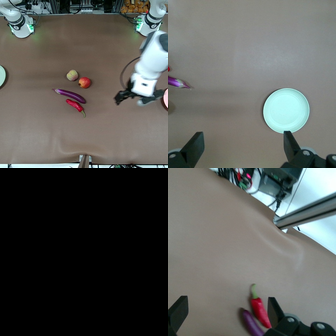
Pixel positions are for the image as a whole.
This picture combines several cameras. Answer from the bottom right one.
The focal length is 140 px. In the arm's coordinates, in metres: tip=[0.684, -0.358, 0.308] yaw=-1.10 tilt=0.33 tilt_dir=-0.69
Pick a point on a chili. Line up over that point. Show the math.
Chili: at (260, 312)
Where the gripper would land: (206, 276)
Error right in the picture ≈ 0.183 m
Error up in the picture ≈ -0.136 m
Picture right, in the arm's axes = (cos(yaw), sin(yaw)) = (cos(-1.10), sin(-1.10)) = (0.454, -0.891)
Picture up, in the arm's axes = (-sin(yaw), cos(yaw)) = (0.891, 0.454)
Move = error right × picture right + error up × picture up = 0.183 × (0.454, -0.891) + (-0.136) × (0.891, 0.454) = (-0.038, -0.225) m
Goal = tip + move = (0.684, -0.358) + (-0.038, -0.225) = (0.646, -0.583) m
Length of the move = √((-0.038)² + (-0.225)²) = 0.228 m
Lined up already (within 0.02 m)? 0.228 ≥ 0.02, so no
